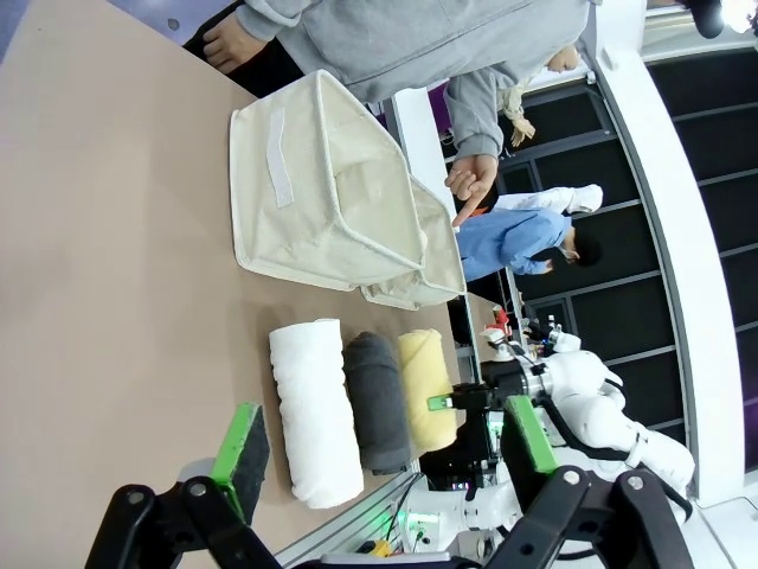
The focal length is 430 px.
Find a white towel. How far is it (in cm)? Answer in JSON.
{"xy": [315, 409], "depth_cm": 44.4}
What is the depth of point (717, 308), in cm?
326.0
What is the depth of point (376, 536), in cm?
87.2
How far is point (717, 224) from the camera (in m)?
3.334
